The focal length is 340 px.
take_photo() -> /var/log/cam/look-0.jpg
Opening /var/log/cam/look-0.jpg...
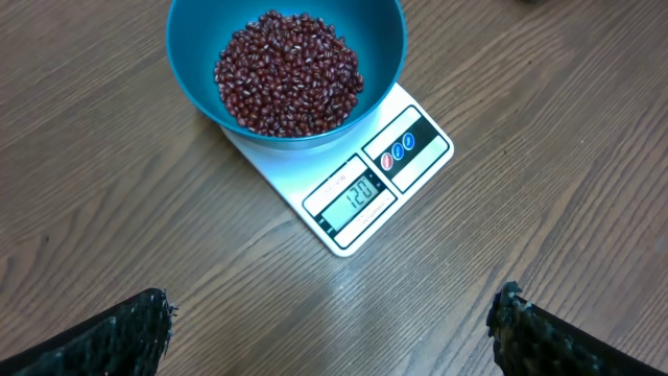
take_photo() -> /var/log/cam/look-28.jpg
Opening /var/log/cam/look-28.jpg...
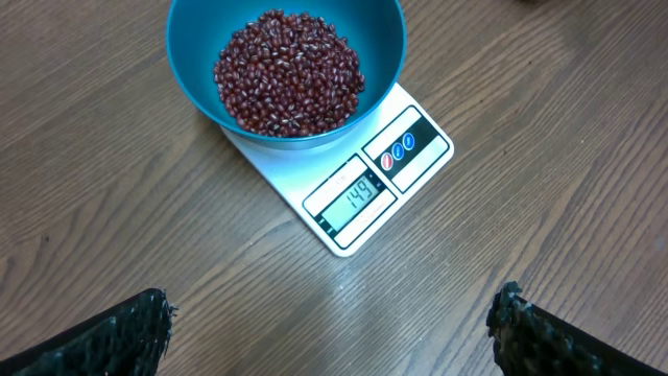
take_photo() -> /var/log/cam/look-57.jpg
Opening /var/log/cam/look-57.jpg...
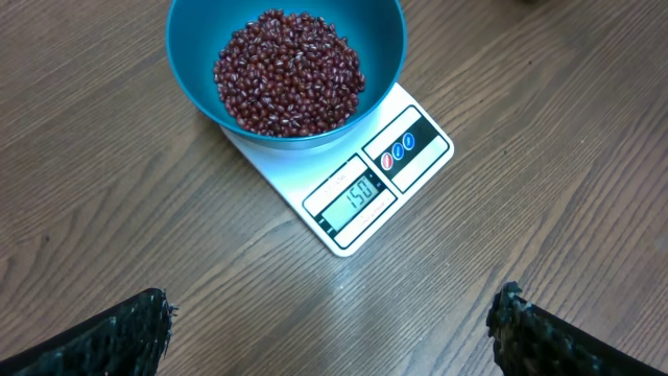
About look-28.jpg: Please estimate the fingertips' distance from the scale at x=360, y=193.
The distance separating the scale at x=360, y=193 from the fingertips is 205 mm.
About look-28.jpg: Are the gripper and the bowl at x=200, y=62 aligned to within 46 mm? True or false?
False
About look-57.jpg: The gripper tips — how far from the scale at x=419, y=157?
Distance from the claw tips to the scale at x=419, y=157 is estimated at 237 mm.
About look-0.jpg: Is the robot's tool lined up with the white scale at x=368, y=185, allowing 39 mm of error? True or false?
False
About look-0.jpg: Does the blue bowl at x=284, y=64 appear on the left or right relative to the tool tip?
The side of the gripper that the blue bowl at x=284, y=64 is on is the left.
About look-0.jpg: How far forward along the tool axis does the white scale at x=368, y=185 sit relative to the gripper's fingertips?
Looking down the gripper's axis, the fingertips are behind the white scale at x=368, y=185 by 200 mm.
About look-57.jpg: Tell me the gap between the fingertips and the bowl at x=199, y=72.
Measured at the fingertips, my distance to the bowl at x=199, y=72 is 231 mm.
